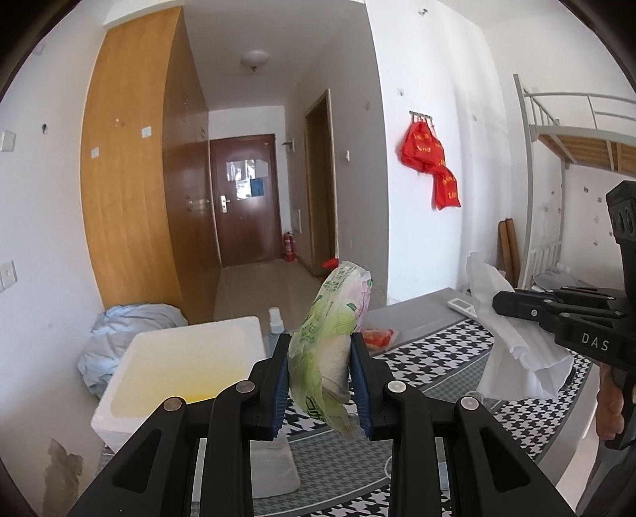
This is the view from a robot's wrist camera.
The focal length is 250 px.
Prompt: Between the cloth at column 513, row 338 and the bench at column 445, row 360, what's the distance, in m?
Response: Just about 0.33 m.

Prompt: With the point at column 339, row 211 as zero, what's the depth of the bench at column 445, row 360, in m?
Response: Depth difference is -1.64 m.

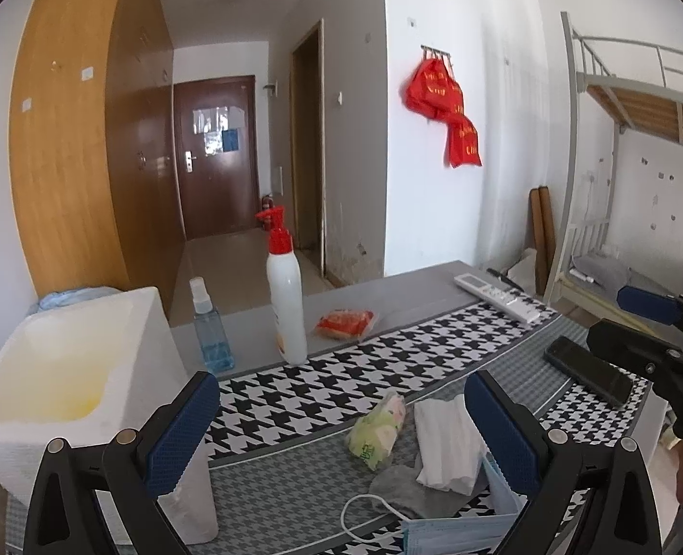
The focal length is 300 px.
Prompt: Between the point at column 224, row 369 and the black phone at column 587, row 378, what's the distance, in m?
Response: Just about 0.50 m.

